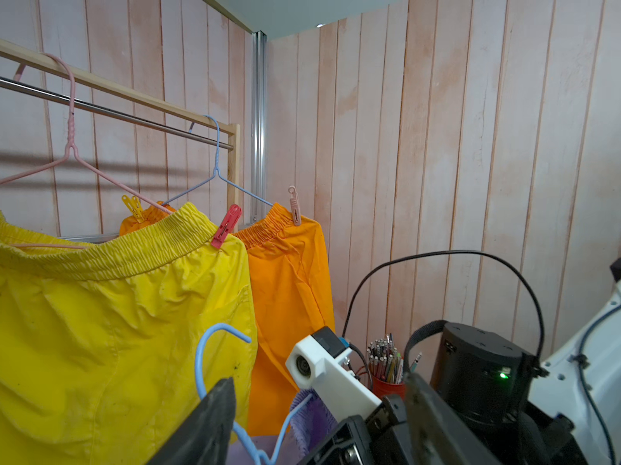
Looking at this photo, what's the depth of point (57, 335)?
About 12.8 inches.
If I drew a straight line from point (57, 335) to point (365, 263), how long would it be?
It's about 24.1 inches.
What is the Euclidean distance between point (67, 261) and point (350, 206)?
23.3 inches
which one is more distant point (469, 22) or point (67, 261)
Point (469, 22) lies farther out.
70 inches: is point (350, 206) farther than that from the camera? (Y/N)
N
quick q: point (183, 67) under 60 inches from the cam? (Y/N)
Y
